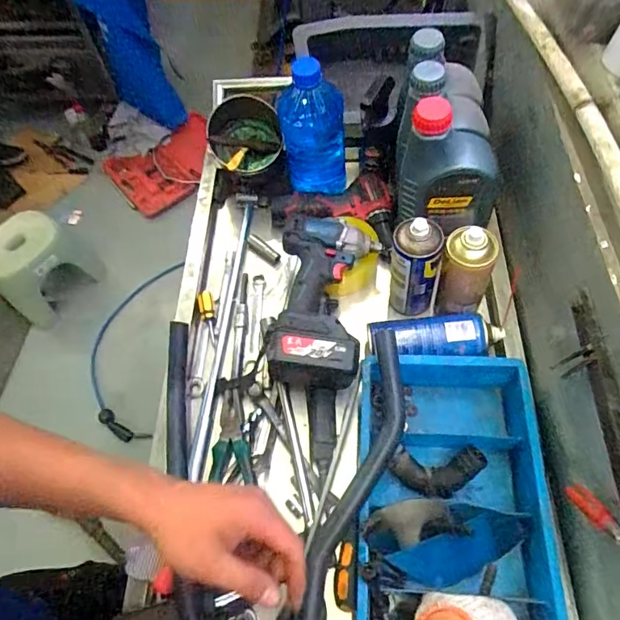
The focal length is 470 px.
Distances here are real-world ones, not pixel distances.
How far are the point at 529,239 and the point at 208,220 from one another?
53.5 centimetres

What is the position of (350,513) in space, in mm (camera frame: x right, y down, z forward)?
(44, 216, 507)

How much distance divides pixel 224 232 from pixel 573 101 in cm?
57.1

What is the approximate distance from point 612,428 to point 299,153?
0.585 metres

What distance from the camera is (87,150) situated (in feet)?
6.646

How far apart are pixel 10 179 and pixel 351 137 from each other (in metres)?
1.676

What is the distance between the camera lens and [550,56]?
0.564 metres

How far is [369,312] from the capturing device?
76.8 cm

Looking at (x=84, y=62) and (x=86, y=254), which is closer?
(x=86, y=254)

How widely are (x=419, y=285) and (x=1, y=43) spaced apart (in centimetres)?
219.2

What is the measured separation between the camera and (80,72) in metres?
1.981

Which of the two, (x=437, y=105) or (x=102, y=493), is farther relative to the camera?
(x=437, y=105)

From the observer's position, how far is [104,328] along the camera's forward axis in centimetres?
175.5

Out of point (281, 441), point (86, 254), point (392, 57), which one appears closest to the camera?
point (281, 441)

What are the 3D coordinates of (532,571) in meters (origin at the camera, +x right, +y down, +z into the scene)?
(0.244, 0.286, 0.518)

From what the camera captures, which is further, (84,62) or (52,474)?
(84,62)

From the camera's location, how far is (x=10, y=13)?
1.785m

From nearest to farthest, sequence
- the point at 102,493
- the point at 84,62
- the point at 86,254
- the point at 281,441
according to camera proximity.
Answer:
the point at 102,493 → the point at 281,441 → the point at 86,254 → the point at 84,62

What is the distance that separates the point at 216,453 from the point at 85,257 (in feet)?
4.416

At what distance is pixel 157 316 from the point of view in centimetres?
177.8

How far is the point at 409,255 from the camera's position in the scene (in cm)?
59.6

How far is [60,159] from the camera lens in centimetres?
202.2

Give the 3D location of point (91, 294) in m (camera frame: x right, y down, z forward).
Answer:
(-0.789, -0.058, 1.720)
